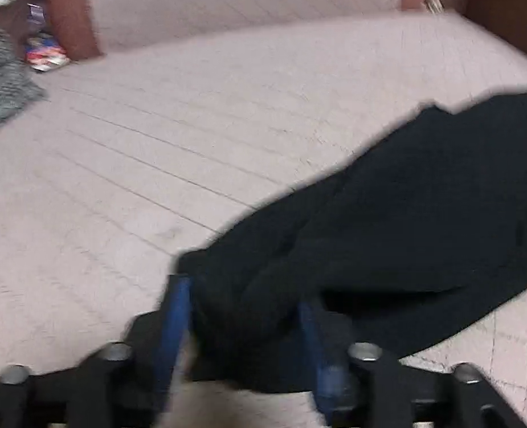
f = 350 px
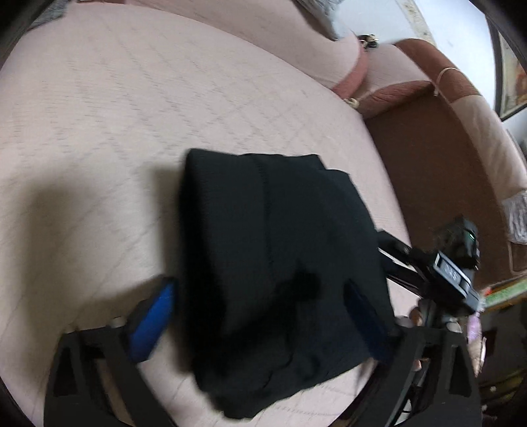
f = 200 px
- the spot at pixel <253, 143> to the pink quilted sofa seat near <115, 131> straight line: 130 millimetres
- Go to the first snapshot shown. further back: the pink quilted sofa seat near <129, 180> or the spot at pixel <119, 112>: The spot at pixel <119, 112>
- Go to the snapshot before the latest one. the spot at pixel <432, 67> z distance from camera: 455 millimetres
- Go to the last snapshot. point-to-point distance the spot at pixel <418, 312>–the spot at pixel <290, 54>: 601 millimetres
